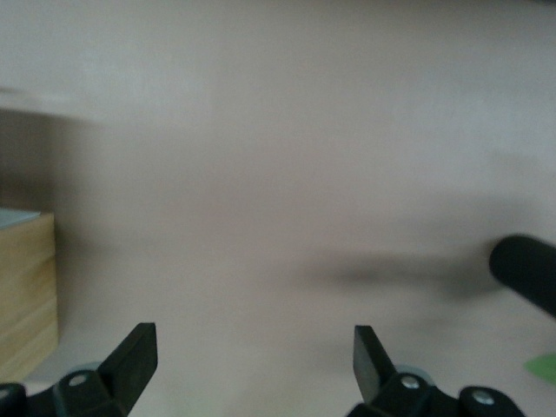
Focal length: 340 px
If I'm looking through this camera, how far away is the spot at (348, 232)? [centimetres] Approximately 56.8 cm.
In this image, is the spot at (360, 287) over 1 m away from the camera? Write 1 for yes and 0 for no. 0
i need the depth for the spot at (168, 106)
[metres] Approximately 0.527 m.
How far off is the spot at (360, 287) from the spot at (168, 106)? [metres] Approximately 0.440 m.
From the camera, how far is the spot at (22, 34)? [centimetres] Approximately 50.8 cm.
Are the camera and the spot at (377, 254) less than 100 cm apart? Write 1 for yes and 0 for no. 1
